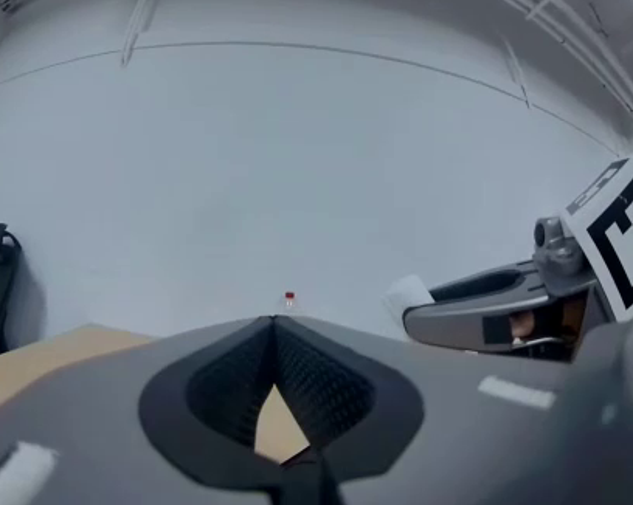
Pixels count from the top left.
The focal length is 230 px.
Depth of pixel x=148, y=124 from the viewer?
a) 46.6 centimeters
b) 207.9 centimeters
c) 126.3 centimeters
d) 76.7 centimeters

d)

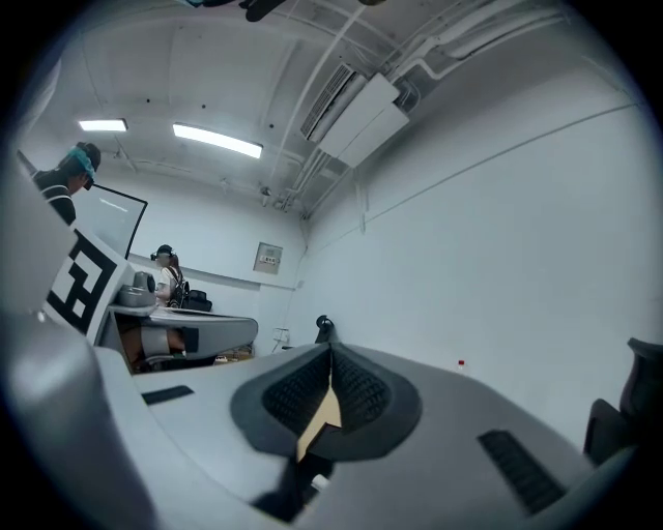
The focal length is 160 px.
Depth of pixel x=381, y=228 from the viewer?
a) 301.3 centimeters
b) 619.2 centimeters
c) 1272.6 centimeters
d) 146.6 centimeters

d)

